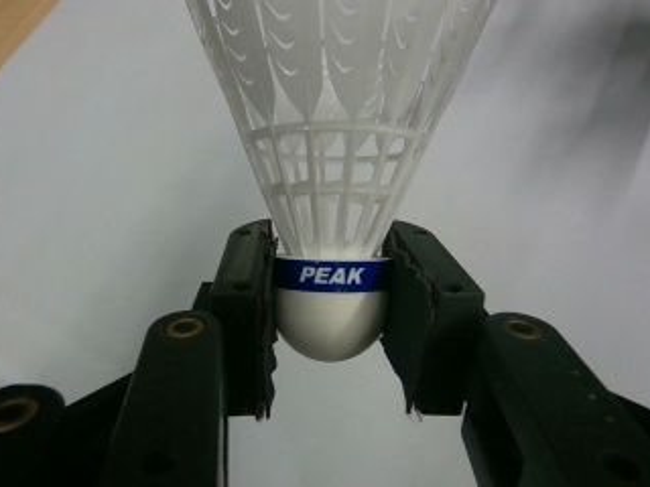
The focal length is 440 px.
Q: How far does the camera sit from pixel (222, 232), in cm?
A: I'd say 28.3 centimetres.
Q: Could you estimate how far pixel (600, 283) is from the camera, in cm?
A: 28.9 centimetres, roughly.
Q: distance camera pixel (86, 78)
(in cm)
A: 31.0 centimetres or so.
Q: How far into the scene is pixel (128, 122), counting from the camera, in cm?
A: Somewhere near 30.2 centimetres.
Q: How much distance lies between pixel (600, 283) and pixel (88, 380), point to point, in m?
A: They're about 0.318 metres apart.
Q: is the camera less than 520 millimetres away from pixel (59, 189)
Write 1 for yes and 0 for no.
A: 1
